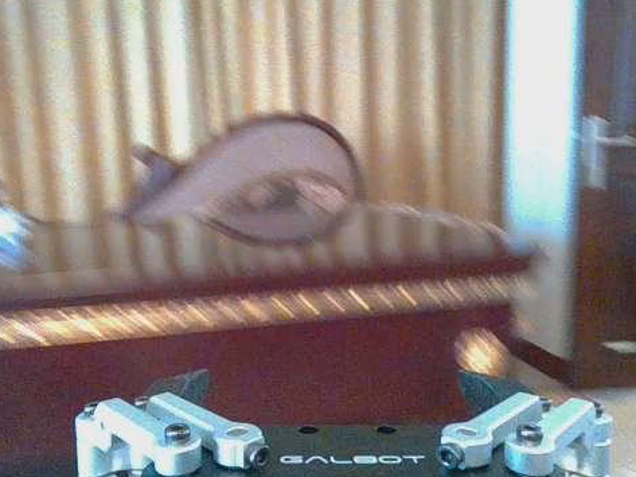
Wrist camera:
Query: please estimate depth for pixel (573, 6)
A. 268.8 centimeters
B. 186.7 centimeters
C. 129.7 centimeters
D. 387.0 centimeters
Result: B
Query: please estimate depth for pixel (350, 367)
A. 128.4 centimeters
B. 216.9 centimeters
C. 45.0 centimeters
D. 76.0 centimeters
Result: C
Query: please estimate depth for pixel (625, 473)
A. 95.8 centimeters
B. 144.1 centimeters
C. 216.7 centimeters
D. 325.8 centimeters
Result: B
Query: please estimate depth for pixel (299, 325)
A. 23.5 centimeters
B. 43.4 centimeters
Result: B
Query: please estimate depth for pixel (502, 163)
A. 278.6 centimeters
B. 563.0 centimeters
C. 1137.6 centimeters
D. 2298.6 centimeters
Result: A
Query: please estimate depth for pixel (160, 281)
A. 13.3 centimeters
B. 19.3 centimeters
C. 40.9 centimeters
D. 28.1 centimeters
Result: C
